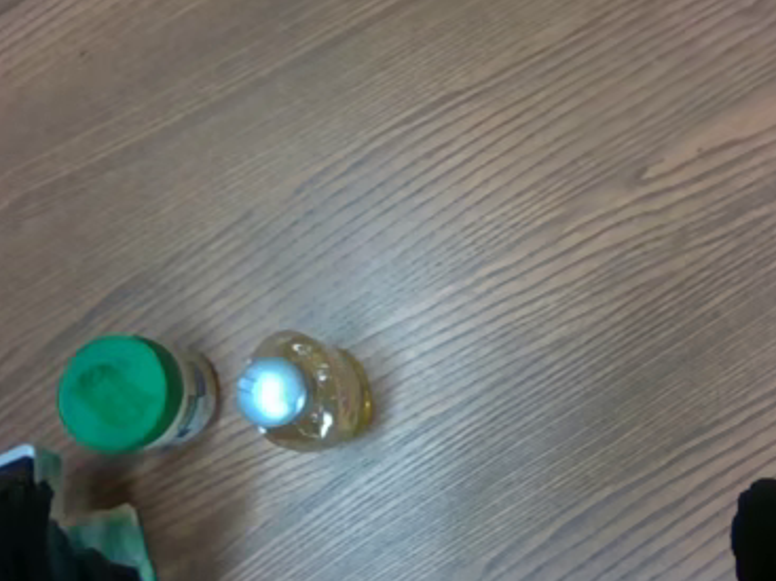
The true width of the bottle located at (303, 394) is 6 centimeters.
